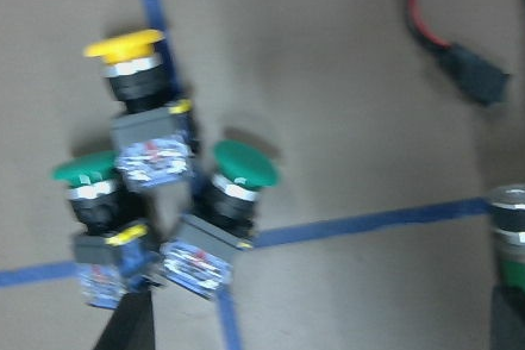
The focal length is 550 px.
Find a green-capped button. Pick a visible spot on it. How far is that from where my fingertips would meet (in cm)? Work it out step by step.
Where the fingertips would meet: pixel (317, 301), depth ≈ 16.0 cm
Green-capped button: pixel (249, 169), depth ≈ 27.8 cm
Ahead = object depth - fingertip depth = 27.8 - 16.0 = 11.8 cm
Right of the fingertips ≈ -2.5 cm
Down from the fingertips ≈ -2.4 cm
Total distance = sqrt(ahead^2 + right^2 + down^2) = sqrt(11.8^2 + (-2.5)^2 + (-2.4)^2) = 12.3 cm
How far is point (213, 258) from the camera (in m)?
0.29
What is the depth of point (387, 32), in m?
0.30
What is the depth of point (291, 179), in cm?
31.3
